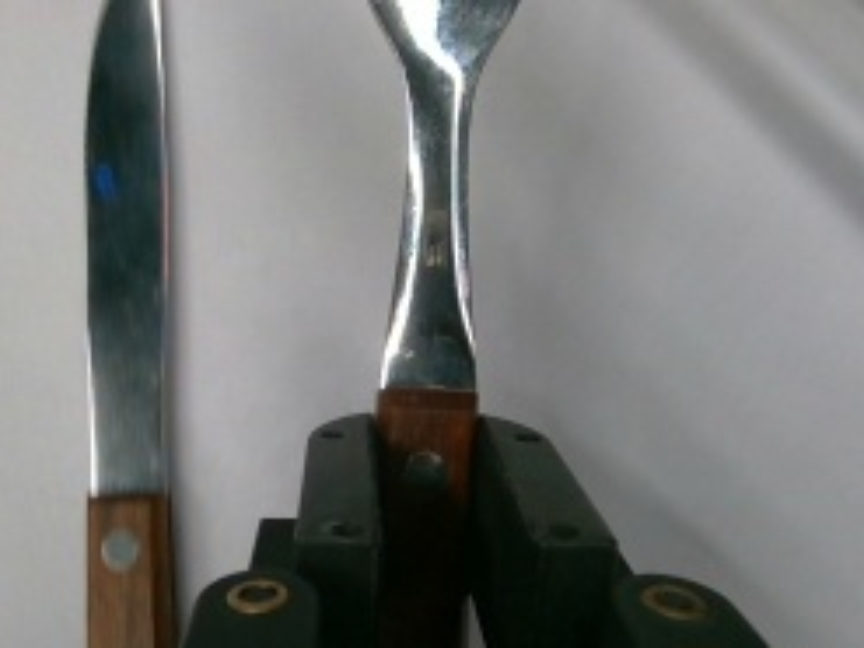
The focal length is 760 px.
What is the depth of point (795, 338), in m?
0.127
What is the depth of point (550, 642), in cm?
6.9
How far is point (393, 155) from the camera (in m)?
0.138
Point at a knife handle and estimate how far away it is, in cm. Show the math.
Position in the image: (131, 604)
Edges: (89, 604), (173, 604)
Apparent size = 173 - 89 = 84 px
True size ≈ 1.3 cm
Distance from the camera = focal length · true size / apparent size = 760 · 1.3 / 84 = 11.8 cm
